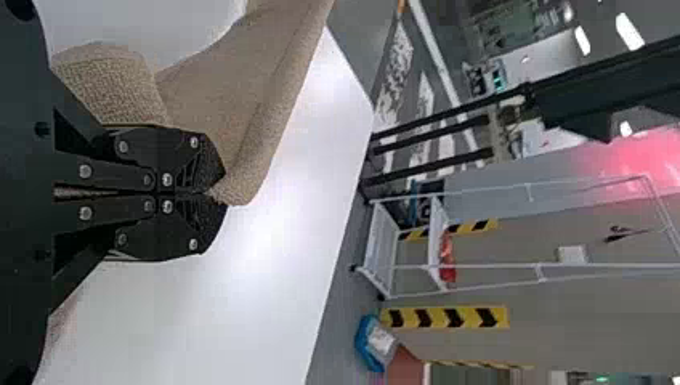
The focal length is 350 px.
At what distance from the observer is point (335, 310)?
1.96 m

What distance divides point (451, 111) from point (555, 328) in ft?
4.50

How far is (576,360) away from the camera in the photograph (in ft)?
7.08

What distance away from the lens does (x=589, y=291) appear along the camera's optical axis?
1.81 m

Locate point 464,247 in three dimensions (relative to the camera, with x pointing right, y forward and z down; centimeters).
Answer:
(81.2, 236.9, 38.7)

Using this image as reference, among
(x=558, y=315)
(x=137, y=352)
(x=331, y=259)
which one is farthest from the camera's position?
(x=558, y=315)

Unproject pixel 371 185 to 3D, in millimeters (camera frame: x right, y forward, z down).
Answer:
(194, 2587, -43)

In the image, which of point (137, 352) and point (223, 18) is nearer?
point (137, 352)

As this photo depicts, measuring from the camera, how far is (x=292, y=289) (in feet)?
1.68

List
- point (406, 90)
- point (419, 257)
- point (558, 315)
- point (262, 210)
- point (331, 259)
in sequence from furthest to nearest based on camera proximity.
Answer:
point (406, 90), point (419, 257), point (558, 315), point (331, 259), point (262, 210)

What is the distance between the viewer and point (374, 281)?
88.14 inches

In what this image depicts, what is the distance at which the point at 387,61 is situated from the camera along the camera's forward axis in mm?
3558

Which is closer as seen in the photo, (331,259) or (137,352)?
(137,352)

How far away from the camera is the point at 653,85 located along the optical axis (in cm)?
166.7

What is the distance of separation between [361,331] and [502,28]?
8.24 m

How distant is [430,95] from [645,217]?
329.0 centimetres

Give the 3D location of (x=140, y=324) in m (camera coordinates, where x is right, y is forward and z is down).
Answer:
(-0.194, 0.327, 0.127)

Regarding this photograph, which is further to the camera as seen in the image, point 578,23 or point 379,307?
point 578,23

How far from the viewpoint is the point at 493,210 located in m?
2.43

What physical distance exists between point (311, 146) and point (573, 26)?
8.75 metres

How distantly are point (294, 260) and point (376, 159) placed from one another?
2.30m

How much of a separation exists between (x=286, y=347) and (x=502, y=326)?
6.106ft

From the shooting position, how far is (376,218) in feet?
7.99
